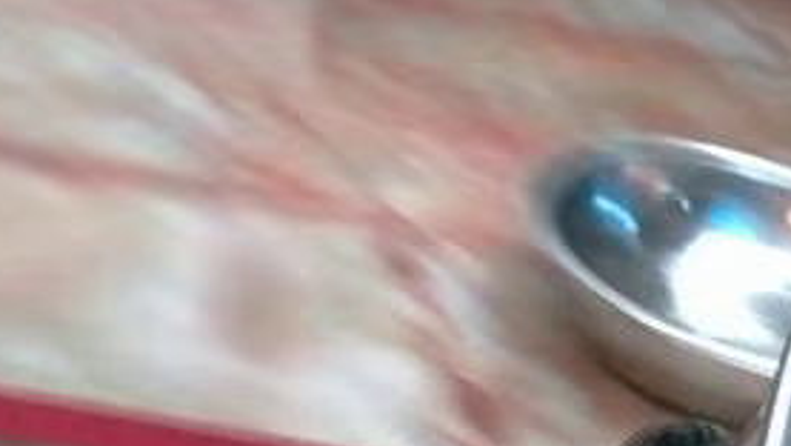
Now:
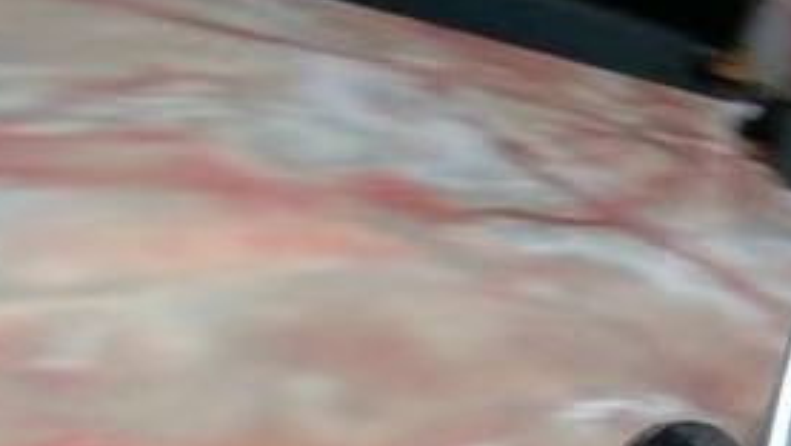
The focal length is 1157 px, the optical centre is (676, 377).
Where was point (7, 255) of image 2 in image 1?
[465, 37]
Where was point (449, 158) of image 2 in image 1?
[732, 31]
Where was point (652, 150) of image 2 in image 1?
out of view
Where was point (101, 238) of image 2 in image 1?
[514, 37]
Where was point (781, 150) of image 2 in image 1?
out of view
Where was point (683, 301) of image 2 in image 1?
out of view
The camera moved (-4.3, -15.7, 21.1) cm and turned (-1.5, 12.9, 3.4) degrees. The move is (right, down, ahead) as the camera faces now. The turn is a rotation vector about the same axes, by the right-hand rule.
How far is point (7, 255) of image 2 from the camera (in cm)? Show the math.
Same point in image 1: (465, 37)
Lens distortion: small
Without the rotation = (465, 37) rotated by (1.5, -12.9, -3.4) degrees = (153, 0)
Shift in y = 0 - 255 = -255 px
Pixels from centre = 0 - 377 = -377 px
Depth = (focal length · move down - pixels from centre · move ahead) / shift = (1157 · (-15.7) - (-377) · 21.1) / (-255) = (-18164.9 - (-7954.7)) / (-255) = -10210.2 / (-255) = 40.0 cm
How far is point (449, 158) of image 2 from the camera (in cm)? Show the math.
Same point in image 1: (732, 31)
Lens distortion: small
Without the rotation = (732, 31) rotated by (1.5, -12.9, -3.4) degrees = (447, -3)
Shift in y = -3 - 158 = -161 px
Pixels from centre = -3 - 377 = -380 px
Depth = (focal length · move down - pixels from centre · move ahead) / shift = (1157 · (-15.7) - (-380) · 21.1) / (-161) = (-18164.9 - (-8018)) / (-161) = -10146.9 / (-161) = 63.0 cm
